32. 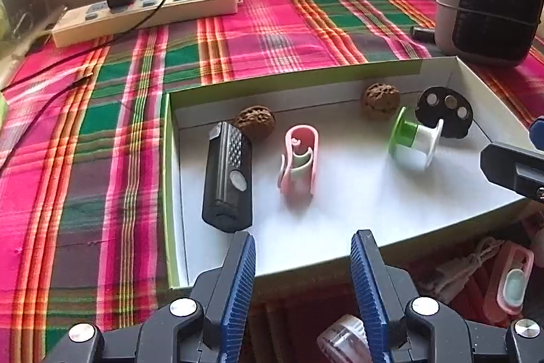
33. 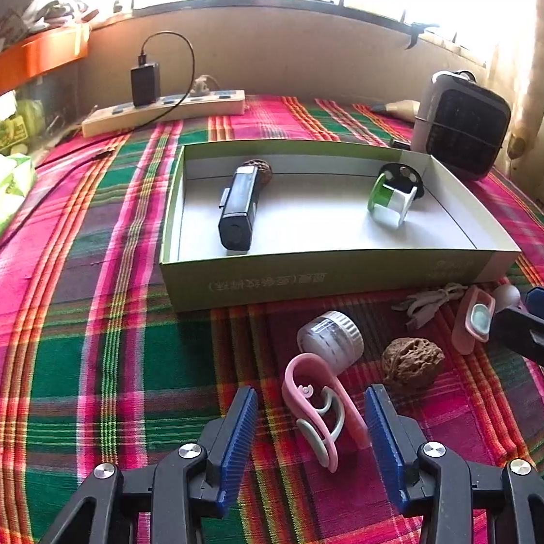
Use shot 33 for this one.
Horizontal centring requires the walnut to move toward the left.
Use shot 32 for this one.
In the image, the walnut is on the right.
